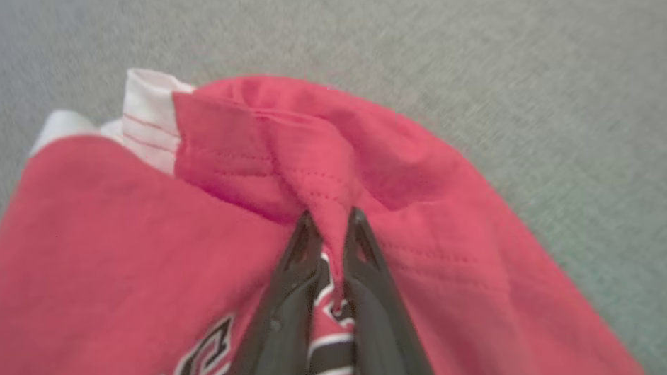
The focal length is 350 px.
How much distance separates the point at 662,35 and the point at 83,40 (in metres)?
0.274

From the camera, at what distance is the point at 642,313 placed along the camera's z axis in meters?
0.101

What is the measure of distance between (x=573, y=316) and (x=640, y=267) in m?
0.031

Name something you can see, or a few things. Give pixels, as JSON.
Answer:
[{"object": "red cloth", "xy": [122, 226]}]

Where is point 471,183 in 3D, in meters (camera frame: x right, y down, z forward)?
(0.043, -0.001, 0.111)

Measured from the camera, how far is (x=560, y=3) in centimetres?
15.9

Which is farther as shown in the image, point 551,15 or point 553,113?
point 551,15

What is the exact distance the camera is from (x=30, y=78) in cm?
17.0

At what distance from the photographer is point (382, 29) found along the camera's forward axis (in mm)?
156

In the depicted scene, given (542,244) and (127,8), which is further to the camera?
(127,8)

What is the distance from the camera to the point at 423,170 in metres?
0.112

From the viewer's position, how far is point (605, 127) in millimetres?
128

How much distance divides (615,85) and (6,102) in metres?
0.276

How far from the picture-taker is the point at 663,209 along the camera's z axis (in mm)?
113

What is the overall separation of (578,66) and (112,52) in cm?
21.0

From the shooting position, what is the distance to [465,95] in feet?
0.452

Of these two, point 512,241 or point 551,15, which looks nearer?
point 512,241

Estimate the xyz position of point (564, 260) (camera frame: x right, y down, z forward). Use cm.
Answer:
(7.2, 2.3, 10.9)
